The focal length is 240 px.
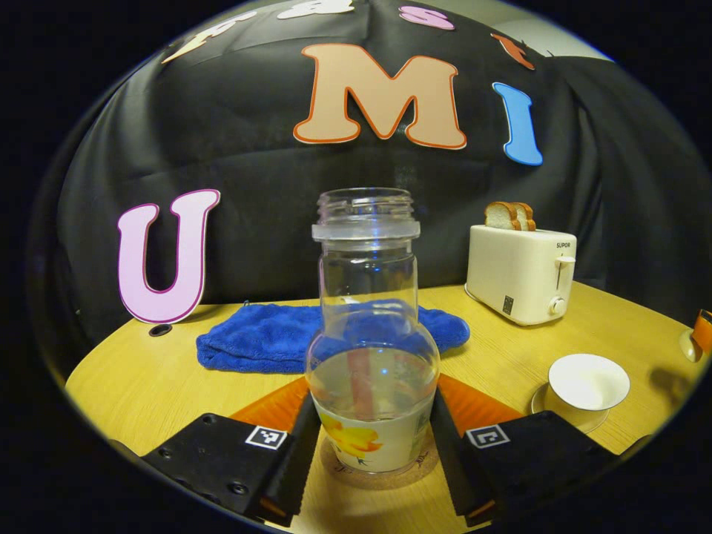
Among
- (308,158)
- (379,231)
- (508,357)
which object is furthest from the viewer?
(308,158)

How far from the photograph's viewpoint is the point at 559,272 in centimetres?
24.4

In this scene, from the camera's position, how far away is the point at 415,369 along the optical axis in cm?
7.7

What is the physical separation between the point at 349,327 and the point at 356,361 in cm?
1.4

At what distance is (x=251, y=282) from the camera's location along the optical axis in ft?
1.437

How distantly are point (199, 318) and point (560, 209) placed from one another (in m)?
0.904

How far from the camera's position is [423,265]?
19.36 inches

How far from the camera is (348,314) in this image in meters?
0.079

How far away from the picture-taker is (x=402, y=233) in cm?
7.4

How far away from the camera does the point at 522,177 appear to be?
44.1 cm

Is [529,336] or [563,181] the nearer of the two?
[529,336]

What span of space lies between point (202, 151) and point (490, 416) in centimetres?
54.7

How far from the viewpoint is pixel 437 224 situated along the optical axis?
47.0cm

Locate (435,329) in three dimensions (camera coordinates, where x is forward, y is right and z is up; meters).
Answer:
(0.247, 0.089, -0.080)

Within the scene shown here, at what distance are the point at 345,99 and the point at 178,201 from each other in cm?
38.6

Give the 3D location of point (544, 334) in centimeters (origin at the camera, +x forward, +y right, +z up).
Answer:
(25.0, 26.8, -10.9)

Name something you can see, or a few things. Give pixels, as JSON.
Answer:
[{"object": "teacup", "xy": [587, 384]}, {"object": "bench", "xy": [139, 378]}, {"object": "uncapped water bottle", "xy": [371, 348]}]

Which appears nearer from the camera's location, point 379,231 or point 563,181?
point 379,231
